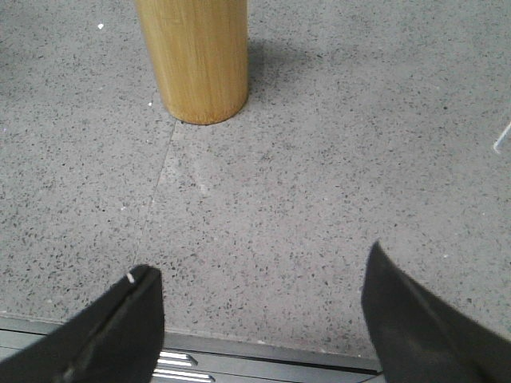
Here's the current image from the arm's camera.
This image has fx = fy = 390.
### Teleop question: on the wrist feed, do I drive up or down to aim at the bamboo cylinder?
Up.

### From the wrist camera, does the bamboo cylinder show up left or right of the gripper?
Left.

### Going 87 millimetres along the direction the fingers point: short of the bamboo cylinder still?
Yes.

